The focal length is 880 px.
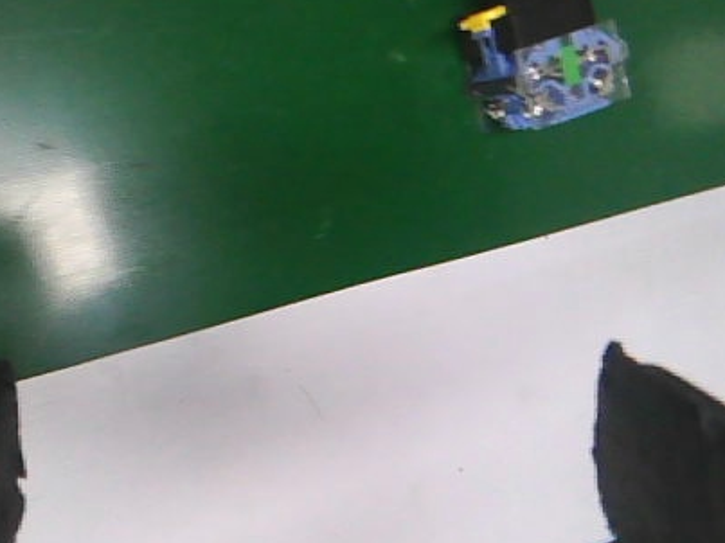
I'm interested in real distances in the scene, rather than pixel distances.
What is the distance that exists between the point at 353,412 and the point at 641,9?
162 millimetres

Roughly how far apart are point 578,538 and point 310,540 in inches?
4.31

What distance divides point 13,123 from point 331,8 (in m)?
0.09

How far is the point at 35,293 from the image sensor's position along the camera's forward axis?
223 millimetres

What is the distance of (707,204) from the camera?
369 mm

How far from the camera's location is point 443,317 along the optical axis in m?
0.33

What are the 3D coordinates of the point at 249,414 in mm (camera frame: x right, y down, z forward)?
(-38, 48, 299)

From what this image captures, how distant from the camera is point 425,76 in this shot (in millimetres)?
263

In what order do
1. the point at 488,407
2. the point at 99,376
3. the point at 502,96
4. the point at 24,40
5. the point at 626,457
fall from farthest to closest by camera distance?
the point at 488,407, the point at 99,376, the point at 502,96, the point at 24,40, the point at 626,457

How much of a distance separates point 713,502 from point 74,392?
0.744 feet

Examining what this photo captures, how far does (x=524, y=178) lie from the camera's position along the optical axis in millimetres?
277

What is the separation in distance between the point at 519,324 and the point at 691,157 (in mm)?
89

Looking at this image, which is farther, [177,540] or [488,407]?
[488,407]

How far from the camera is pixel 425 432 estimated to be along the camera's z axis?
325 mm

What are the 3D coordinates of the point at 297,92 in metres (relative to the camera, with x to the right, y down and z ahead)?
(-0.018, -0.051, 0.248)

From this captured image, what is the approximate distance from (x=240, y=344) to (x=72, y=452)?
63mm

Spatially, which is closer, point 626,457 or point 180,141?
point 626,457

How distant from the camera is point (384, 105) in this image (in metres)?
0.26

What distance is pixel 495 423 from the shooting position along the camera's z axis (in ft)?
1.10

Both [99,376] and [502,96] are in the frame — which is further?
[99,376]

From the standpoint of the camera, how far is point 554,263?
0.34 m

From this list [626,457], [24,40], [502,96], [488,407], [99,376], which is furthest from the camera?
[488,407]

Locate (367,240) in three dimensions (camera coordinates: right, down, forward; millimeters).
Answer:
(2, -9, 258)
